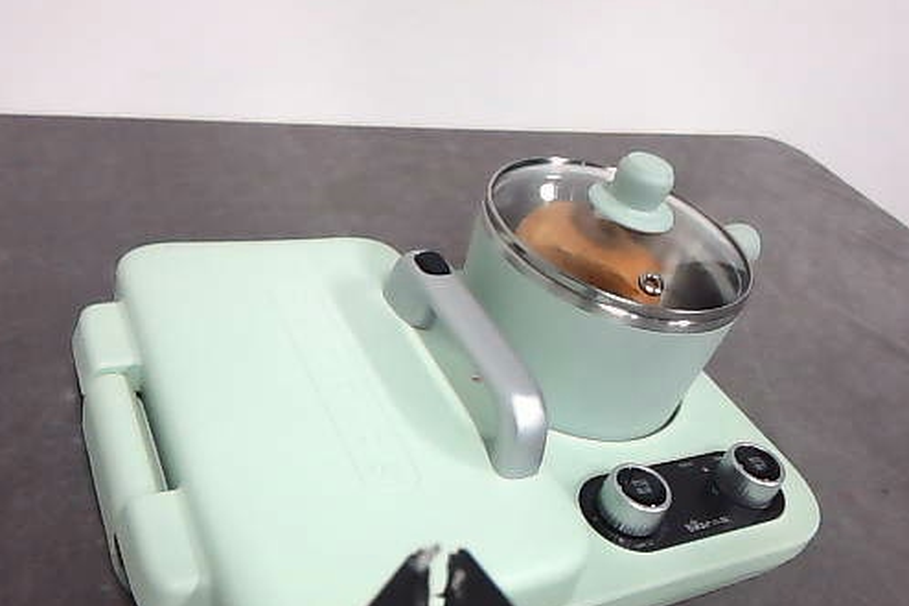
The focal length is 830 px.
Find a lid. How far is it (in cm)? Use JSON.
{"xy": [622, 247], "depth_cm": 45.5}
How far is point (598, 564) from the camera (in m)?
0.399
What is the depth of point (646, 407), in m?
0.463
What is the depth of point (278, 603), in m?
0.303
